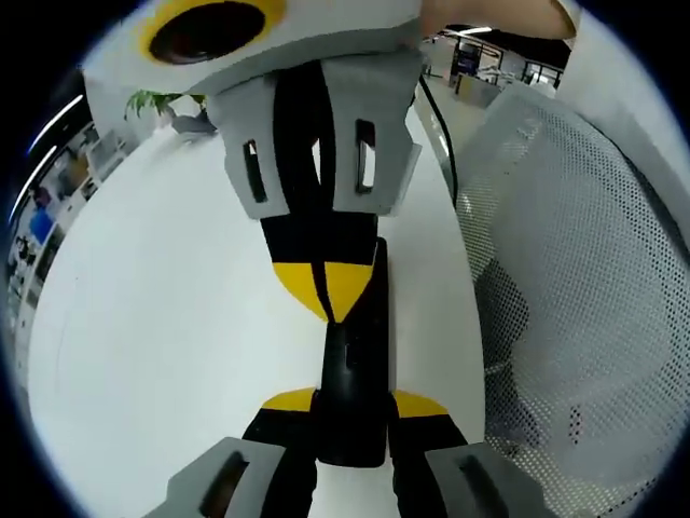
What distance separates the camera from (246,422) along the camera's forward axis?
0.12 meters

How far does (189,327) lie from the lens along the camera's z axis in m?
0.15

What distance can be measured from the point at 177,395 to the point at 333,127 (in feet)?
0.66

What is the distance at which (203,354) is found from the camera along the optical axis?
137mm

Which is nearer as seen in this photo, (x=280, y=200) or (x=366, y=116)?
(x=366, y=116)

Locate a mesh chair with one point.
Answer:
(582, 291)

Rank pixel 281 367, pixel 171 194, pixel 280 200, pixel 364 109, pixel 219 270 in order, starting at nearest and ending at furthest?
pixel 364 109, pixel 280 200, pixel 281 367, pixel 219 270, pixel 171 194

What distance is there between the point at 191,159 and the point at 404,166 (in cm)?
44.8

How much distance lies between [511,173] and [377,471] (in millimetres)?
291

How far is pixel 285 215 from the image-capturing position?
0.299 feet

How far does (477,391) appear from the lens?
0.13m

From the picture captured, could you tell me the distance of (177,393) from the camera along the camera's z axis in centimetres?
11.7

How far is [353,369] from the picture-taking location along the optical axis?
120 millimetres

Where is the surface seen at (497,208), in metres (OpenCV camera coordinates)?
(0.156, -0.074, 0.210)

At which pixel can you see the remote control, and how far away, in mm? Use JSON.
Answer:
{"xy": [353, 372], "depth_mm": 119}

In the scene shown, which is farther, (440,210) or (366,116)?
(440,210)

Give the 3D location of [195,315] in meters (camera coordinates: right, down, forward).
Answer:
(-0.133, 0.033, 0.153)

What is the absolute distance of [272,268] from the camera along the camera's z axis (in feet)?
0.58

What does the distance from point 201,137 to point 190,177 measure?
0.22 meters

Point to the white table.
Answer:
[162, 324]
